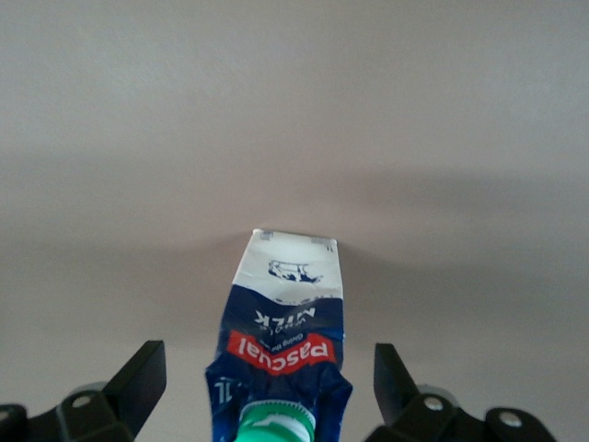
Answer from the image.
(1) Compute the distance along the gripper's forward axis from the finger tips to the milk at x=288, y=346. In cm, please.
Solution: 0.8
